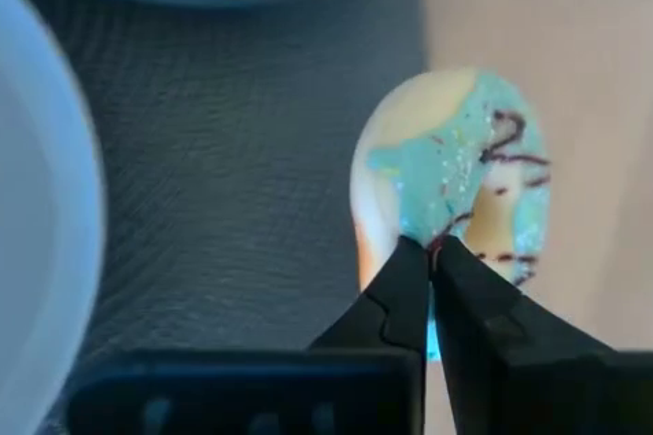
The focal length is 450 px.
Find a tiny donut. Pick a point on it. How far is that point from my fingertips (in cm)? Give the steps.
Where the fingertips would meet: pixel (419, 261), depth ≈ 10.9 cm
Tiny donut: pixel (449, 172), depth ≈ 10.8 cm
Ahead = object depth - fingertip depth = 10.8 - 10.9 = -0.1 cm
Right of the fingertips ≈ 0.7 cm
Down from the fingertips ≈ -2.2 cm
Straight-line distance = sqrt(ahead^2 + right^2 + down^2) = sqrt((-0.1)^2 + 0.7^2 + (-2.2)^2) = 2.3 cm
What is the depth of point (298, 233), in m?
0.159
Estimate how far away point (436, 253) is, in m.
0.092
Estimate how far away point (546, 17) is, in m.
0.223
